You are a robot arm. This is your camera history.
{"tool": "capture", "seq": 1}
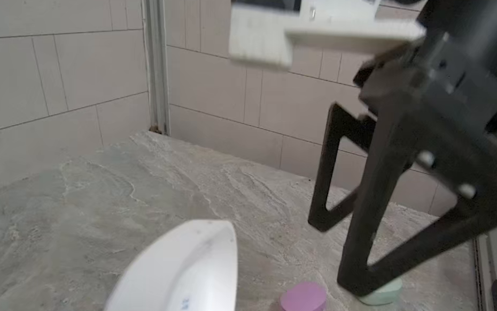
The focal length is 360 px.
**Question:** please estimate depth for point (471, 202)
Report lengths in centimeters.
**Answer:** roughly 13.1 cm

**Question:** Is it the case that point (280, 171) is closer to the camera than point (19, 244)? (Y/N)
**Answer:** N

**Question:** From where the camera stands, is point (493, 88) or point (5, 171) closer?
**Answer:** point (493, 88)

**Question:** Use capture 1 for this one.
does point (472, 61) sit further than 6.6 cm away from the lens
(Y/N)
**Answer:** Y

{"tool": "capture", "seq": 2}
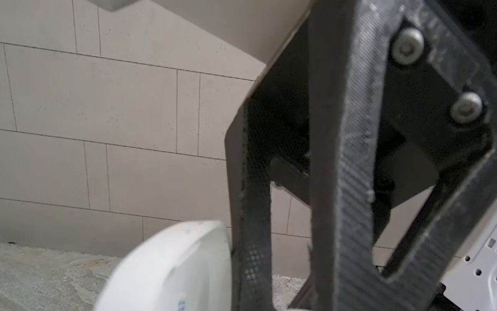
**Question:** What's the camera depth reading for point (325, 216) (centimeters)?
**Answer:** roughly 6.8 cm

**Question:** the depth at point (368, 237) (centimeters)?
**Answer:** roughly 6.7 cm

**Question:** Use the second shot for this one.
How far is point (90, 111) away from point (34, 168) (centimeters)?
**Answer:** roughly 15.2 cm

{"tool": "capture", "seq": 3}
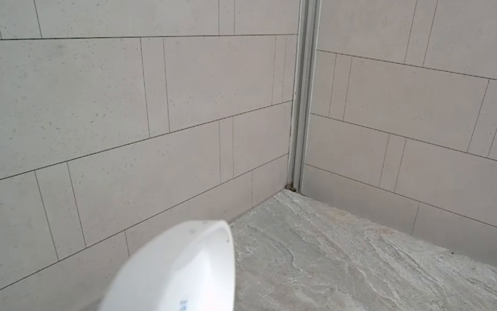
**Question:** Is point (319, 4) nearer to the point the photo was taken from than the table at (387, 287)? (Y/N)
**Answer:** N

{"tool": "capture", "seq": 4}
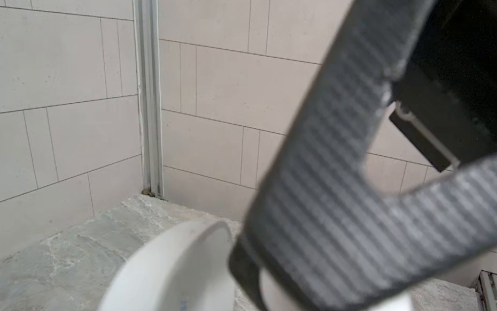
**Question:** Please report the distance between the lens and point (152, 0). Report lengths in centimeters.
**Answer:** roughly 77.6 cm

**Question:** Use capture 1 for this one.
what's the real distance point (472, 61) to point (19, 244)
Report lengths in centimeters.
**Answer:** roughly 54.3 cm

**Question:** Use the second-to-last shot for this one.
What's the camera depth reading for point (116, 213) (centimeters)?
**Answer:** roughly 56.1 cm

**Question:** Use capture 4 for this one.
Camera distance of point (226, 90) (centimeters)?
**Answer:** roughly 76.4 cm

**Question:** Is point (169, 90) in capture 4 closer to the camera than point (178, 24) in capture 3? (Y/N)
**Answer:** N

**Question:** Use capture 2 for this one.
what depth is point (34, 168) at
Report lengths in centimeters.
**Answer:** roughly 70.6 cm

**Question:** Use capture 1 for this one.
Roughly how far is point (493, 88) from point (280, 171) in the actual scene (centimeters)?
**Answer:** roughly 60.1 cm

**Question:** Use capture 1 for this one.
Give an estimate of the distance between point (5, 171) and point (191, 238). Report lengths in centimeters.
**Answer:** roughly 68.2 cm

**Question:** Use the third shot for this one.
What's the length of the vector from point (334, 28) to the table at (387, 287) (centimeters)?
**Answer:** roughly 51.2 cm

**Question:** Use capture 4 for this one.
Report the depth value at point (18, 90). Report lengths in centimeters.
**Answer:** roughly 60.9 cm

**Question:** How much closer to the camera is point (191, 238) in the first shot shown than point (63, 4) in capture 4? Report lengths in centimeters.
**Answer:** 57.0 cm

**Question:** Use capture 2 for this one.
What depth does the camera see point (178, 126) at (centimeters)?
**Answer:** roughly 65.2 cm

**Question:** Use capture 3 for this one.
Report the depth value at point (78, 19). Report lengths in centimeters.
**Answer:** roughly 46.7 cm

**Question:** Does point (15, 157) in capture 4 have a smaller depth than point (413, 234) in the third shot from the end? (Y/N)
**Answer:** N

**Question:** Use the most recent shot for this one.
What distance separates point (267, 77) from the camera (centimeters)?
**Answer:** roughly 71.9 cm

